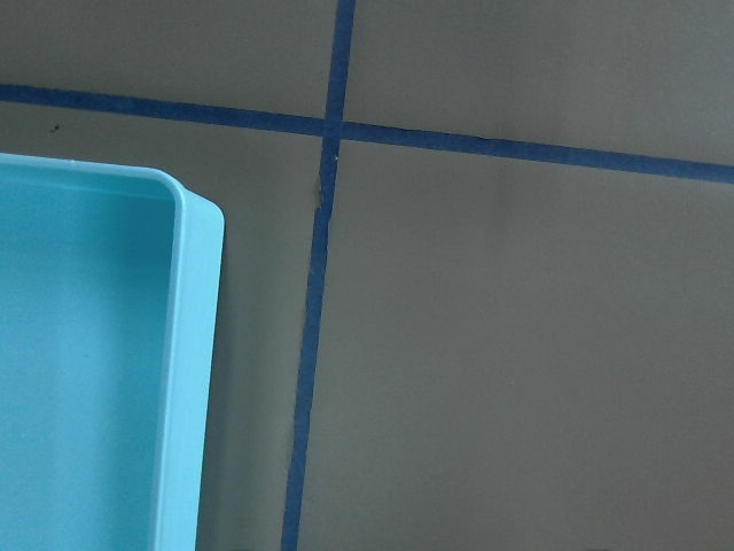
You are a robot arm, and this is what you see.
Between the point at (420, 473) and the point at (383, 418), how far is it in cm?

4.3 cm

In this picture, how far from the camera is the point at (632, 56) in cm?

31.7 cm

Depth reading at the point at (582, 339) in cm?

33.0 cm

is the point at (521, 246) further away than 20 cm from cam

Yep

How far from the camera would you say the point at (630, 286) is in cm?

32.8 cm

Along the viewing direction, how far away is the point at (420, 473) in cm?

33.5 cm

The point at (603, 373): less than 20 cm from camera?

Nope

